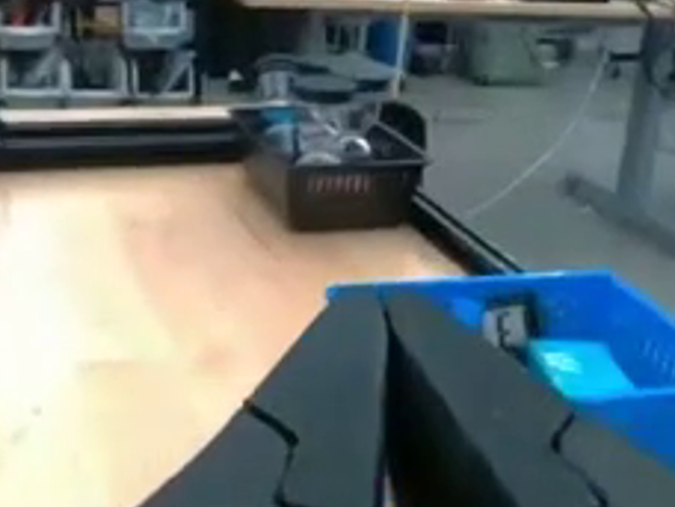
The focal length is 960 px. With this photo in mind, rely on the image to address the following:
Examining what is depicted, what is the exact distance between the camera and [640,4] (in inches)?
109.91

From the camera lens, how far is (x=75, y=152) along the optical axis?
750 mm

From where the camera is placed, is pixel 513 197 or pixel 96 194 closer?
pixel 96 194

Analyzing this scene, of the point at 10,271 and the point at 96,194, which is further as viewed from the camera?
the point at 96,194

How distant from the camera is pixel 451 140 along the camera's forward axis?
4.047 metres

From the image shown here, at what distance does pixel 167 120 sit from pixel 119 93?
1.602 m

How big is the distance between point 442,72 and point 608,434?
4999mm

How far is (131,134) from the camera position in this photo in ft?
2.590

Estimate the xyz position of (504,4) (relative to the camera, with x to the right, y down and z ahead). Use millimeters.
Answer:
(451, -677, 2580)

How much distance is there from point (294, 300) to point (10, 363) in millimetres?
169

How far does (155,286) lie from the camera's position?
1.870 feet

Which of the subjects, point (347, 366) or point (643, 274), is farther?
point (643, 274)

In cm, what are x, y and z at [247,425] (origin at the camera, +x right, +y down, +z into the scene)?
(-0.7, 1.3, 7.3)

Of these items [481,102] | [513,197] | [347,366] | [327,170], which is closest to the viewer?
[347,366]

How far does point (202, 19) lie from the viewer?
2.416 meters

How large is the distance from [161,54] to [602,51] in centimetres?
330.3

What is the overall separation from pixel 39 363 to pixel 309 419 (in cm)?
43.1

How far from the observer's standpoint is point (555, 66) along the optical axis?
5197 mm

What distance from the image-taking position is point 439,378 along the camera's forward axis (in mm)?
83

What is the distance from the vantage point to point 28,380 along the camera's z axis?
1.515 feet

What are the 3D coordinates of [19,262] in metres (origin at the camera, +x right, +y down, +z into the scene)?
(-0.197, 0.005, 0.583)

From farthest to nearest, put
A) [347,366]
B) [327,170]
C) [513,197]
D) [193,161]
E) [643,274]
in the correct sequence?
[513,197] → [643,274] → [193,161] → [327,170] → [347,366]

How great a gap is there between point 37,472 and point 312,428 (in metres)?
0.358
